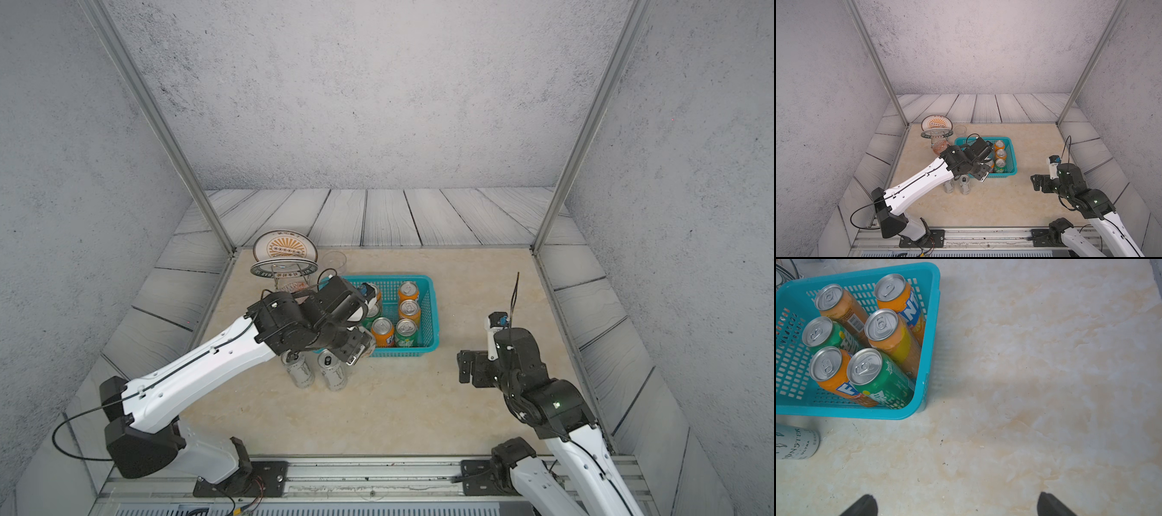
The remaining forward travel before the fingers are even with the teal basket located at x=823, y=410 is 14.5 cm.
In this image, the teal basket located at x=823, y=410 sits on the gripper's left.
